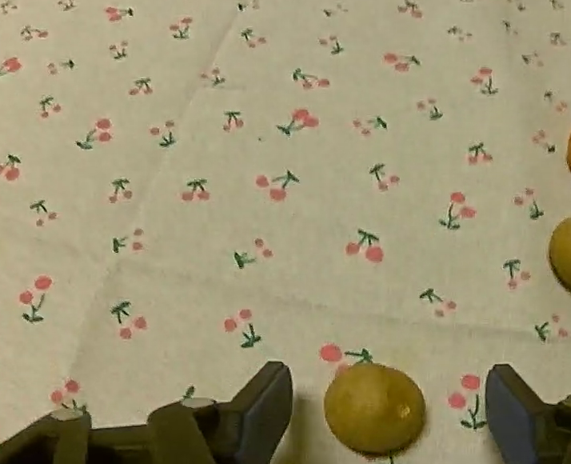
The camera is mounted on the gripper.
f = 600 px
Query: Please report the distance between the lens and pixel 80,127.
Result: 24.9 cm.
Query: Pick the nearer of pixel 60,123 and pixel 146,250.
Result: Pixel 146,250.
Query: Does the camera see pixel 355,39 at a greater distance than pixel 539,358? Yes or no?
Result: Yes.
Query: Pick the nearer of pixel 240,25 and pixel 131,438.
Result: Pixel 131,438.
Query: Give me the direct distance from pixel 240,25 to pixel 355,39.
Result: 5.9 cm.
